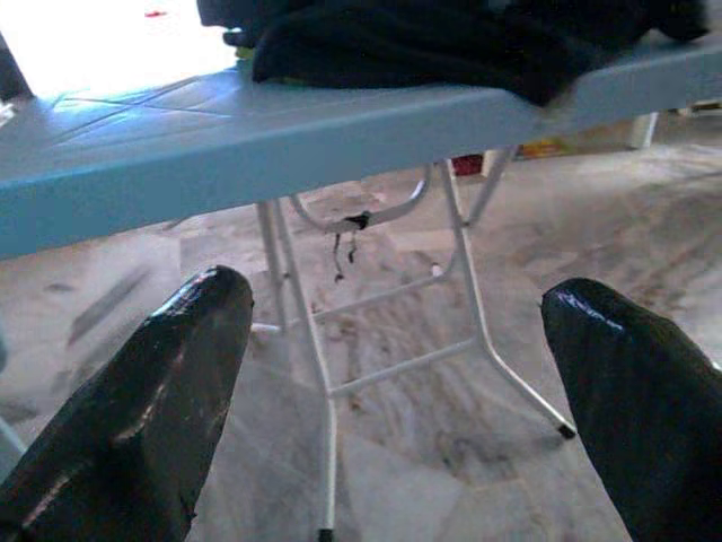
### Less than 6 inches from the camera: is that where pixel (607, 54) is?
No

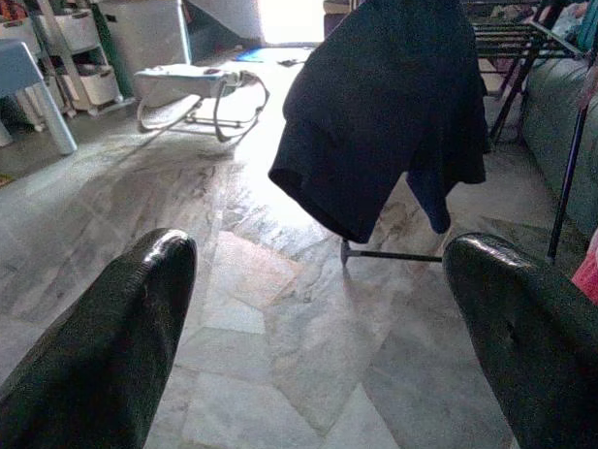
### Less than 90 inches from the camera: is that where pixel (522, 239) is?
Yes

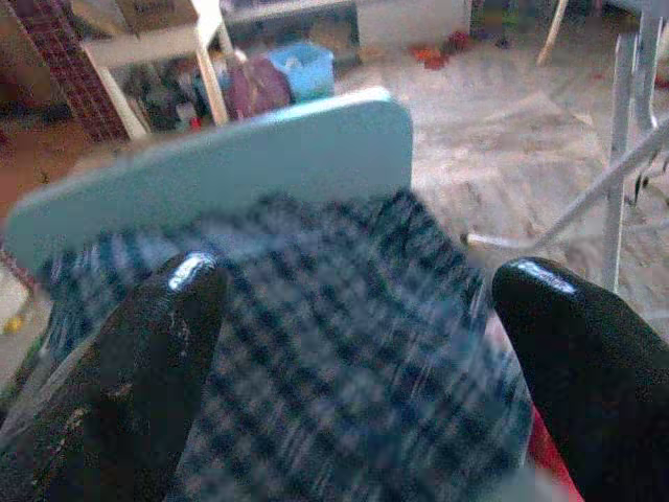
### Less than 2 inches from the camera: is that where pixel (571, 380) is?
No

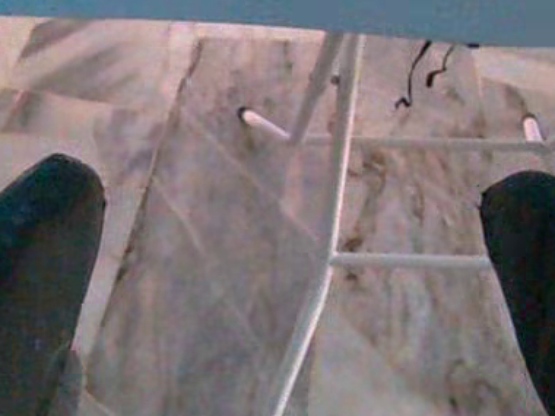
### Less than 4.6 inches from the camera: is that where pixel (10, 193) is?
Yes

